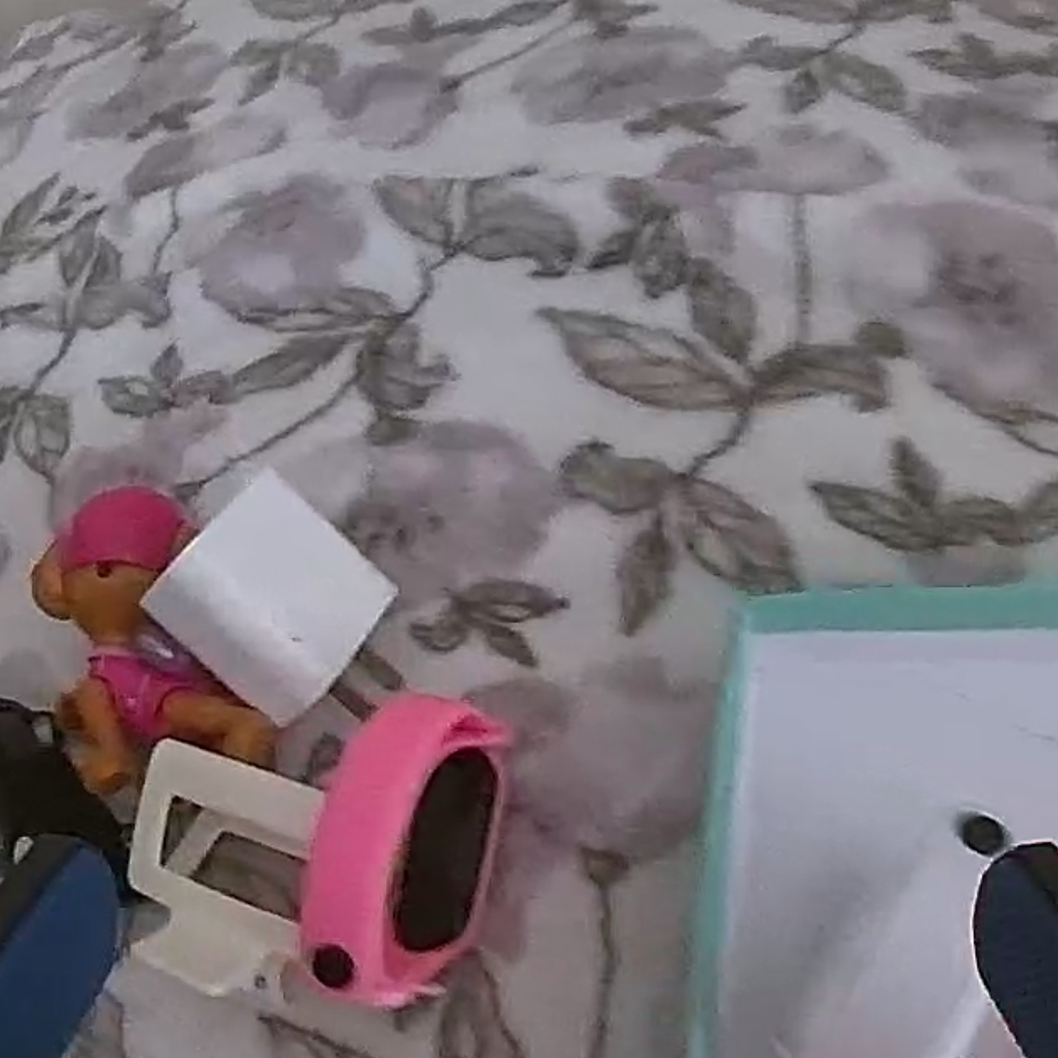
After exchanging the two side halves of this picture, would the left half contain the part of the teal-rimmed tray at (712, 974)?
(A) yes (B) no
A
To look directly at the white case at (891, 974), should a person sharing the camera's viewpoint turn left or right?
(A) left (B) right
B
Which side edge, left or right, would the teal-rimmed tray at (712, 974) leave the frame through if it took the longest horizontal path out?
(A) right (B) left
B
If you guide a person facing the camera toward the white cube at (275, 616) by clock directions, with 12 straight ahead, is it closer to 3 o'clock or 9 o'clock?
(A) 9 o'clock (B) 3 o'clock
B
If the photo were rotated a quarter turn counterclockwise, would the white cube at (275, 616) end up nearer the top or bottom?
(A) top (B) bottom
B
